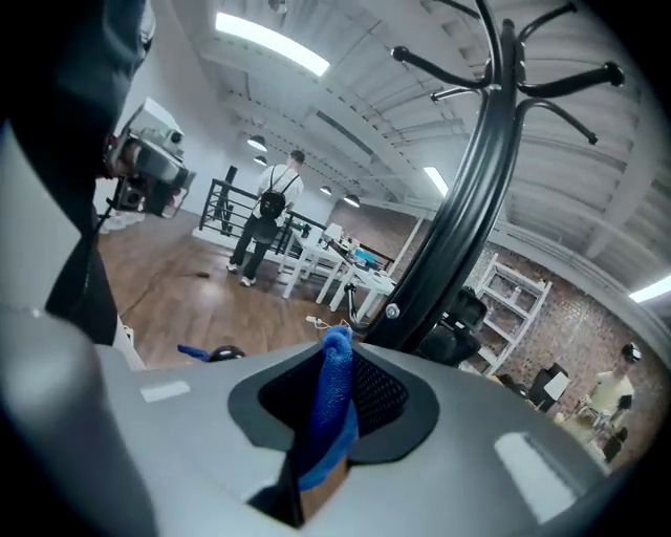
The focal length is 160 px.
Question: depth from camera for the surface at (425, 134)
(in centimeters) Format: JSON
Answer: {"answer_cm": 178.7}

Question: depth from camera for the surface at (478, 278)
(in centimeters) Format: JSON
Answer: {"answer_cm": 246.3}

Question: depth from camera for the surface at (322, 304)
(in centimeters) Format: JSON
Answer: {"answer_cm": 228.8}

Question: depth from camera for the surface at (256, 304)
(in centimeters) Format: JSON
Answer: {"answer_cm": 159.5}

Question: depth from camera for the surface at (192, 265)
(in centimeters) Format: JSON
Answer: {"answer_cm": 152.2}

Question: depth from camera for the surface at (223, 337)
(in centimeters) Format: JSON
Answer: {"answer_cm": 104.2}

